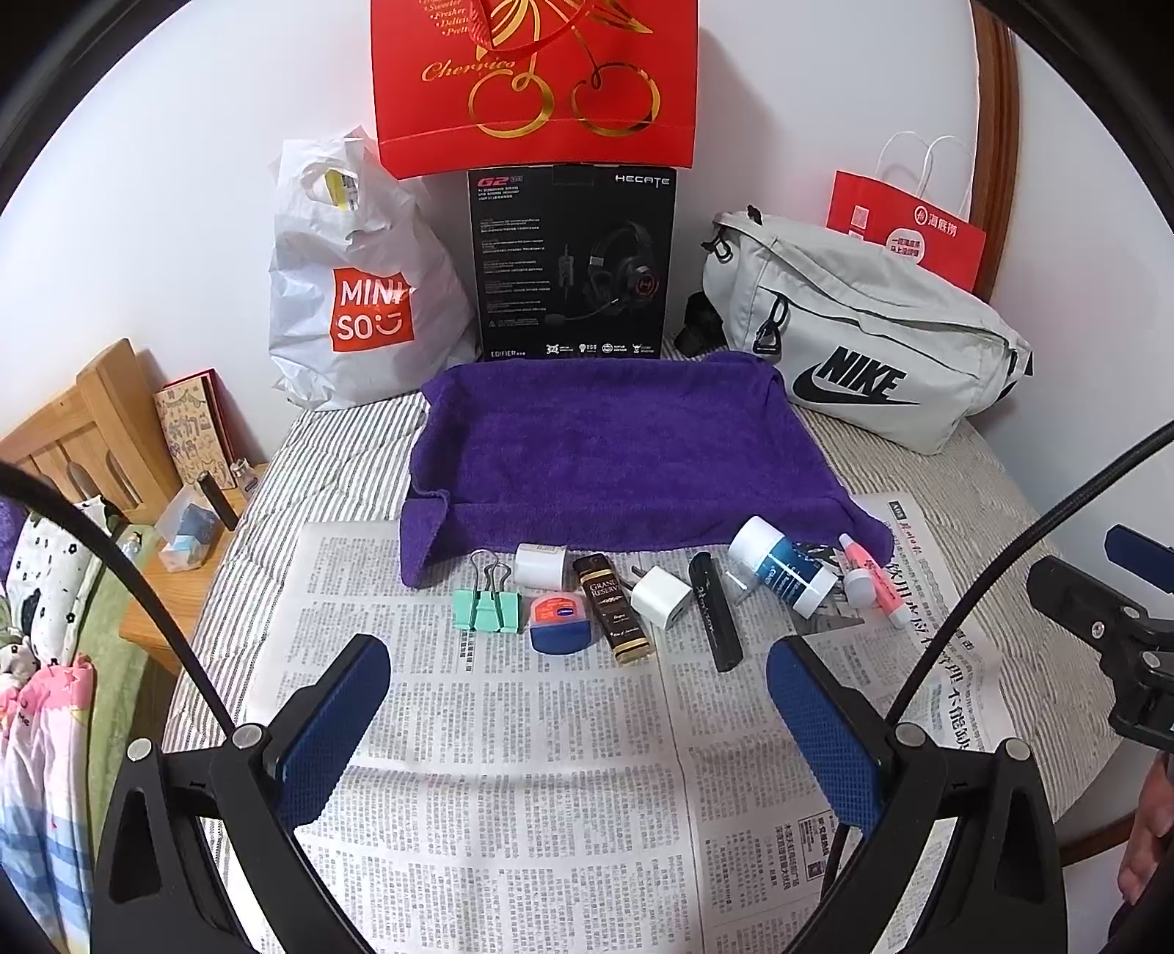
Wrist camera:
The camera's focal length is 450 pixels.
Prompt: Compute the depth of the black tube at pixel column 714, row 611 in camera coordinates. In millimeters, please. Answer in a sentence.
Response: From the viewpoint of this photo, the black tube at pixel column 714, row 611 is 266 mm away.

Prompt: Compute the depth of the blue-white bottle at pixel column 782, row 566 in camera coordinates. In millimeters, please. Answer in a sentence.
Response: From the viewpoint of this photo, the blue-white bottle at pixel column 782, row 566 is 271 mm away.

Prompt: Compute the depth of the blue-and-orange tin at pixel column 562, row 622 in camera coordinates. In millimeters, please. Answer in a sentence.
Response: From the viewpoint of this photo, the blue-and-orange tin at pixel column 562, row 622 is 259 mm away.

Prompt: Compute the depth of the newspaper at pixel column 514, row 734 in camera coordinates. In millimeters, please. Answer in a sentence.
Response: From the viewpoint of this photo, the newspaper at pixel column 514, row 734 is 226 mm away.

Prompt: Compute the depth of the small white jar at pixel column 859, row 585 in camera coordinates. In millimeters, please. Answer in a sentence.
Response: From the viewpoint of this photo, the small white jar at pixel column 859, row 585 is 273 mm away.

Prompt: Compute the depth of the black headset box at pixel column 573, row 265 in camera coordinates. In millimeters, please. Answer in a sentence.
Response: From the viewpoint of this photo, the black headset box at pixel column 573, row 265 is 426 mm away.

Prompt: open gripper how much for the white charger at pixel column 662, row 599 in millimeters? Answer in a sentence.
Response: The span of the white charger at pixel column 662, row 599 from edge to edge is 34 mm.

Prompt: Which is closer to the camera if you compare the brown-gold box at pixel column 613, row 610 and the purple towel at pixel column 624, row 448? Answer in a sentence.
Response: Of the brown-gold box at pixel column 613, row 610 and the purple towel at pixel column 624, row 448, the lower depth value goes to the brown-gold box.

